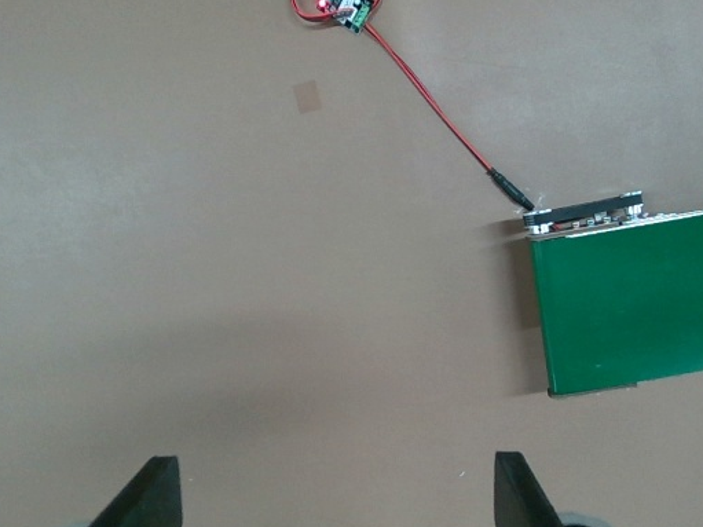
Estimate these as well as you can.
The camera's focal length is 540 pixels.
Taking depth into account, what's the distance between the spot at <158, 165> and the spot at <546, 526>? (in inches)
Answer: 21.2 inches
Give the depth of the spot at <552, 259> relative to the camera. (in inches)
Answer: 19.0 inches
How far does the camera sit from the spot at <158, 165>? (in inches)
Answer: 22.2 inches
Which is closest to the camera between the spot at <59, 281> and the spot at <546, 526>?
Answer: The spot at <546, 526>
How far does the camera sit from the spot at <418, 505>? (in inches)
Answer: 23.3 inches
what is distance of the spot at <401, 79> to the camera
(in inches)
Answer: 21.2 inches
What's the distance to the spot at <17, 311> from the camera position? (in inches)
Answer: 23.3 inches
